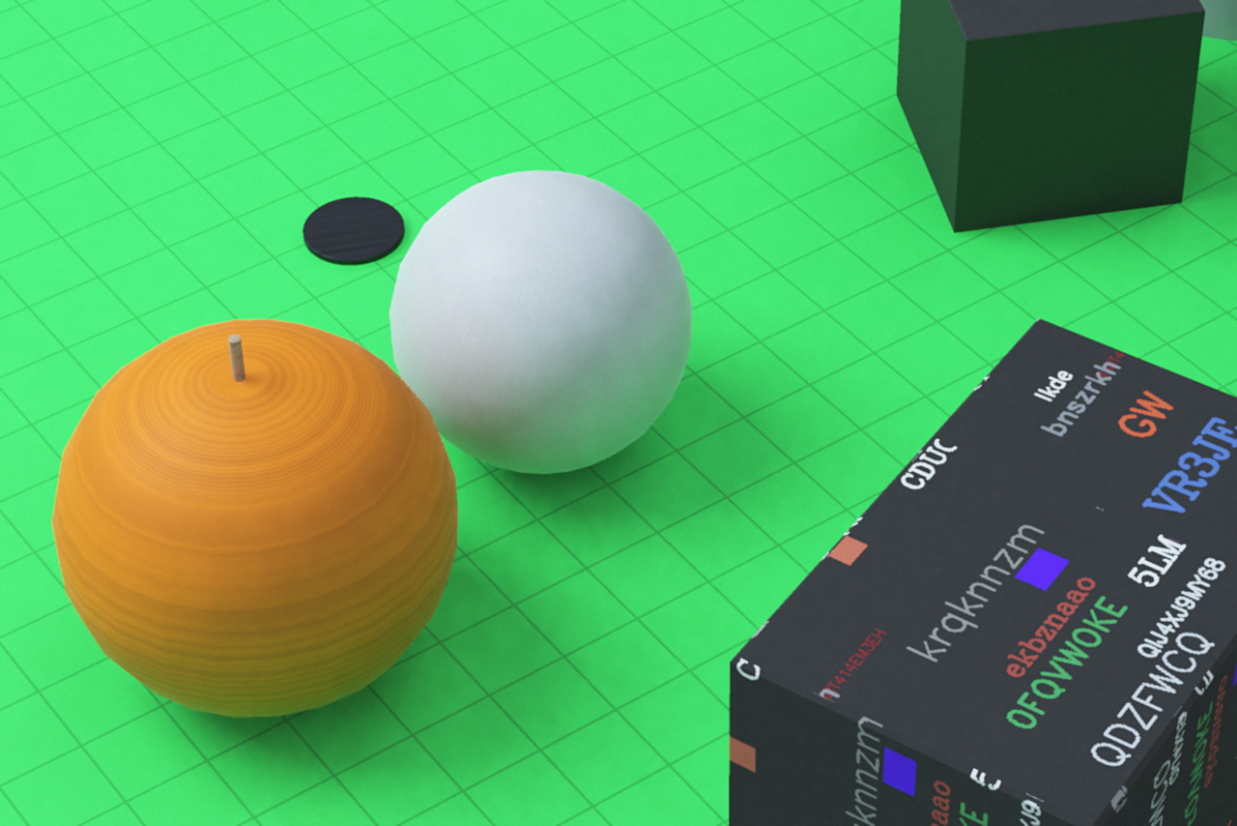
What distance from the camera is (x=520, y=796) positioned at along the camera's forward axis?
26.08 inches

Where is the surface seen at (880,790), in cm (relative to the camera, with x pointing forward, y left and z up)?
(45.7, -3.7, -5.3)

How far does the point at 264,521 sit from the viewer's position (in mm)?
630

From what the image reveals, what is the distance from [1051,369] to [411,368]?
0.231 meters

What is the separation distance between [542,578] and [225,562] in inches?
3.91

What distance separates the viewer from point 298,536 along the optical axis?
63.1 cm

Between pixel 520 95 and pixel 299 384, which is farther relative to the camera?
pixel 520 95

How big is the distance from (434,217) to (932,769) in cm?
29.4

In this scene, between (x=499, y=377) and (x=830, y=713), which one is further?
(x=499, y=377)

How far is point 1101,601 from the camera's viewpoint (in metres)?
0.466

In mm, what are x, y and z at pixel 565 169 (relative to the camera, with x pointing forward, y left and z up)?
(817, 13, 61)

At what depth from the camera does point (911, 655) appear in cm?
45.9

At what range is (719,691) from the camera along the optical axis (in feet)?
2.241

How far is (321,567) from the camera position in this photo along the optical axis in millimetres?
633

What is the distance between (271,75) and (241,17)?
2.8 cm

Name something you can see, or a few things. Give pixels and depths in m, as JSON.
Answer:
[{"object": "coin", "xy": [354, 230], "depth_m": 0.797}]

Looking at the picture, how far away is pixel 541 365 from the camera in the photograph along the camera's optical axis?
0.690 meters

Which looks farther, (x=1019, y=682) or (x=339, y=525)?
(x=339, y=525)
